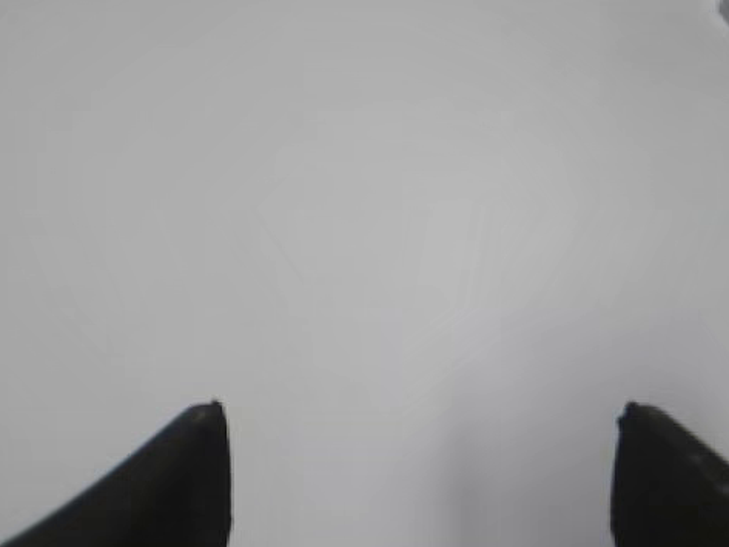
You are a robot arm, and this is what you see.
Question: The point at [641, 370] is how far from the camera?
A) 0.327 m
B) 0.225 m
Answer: A) 0.327 m

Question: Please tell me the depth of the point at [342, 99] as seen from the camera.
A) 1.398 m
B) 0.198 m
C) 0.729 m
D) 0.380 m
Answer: D) 0.380 m

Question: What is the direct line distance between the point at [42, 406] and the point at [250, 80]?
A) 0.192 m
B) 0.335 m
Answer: A) 0.192 m

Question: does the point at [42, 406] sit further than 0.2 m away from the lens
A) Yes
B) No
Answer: A) Yes

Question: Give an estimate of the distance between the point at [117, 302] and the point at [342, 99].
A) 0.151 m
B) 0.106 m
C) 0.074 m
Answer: A) 0.151 m

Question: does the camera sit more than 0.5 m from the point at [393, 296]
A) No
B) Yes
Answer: A) No

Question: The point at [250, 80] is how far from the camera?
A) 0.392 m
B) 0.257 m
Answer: A) 0.392 m

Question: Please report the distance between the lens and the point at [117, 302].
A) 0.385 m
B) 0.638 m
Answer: A) 0.385 m

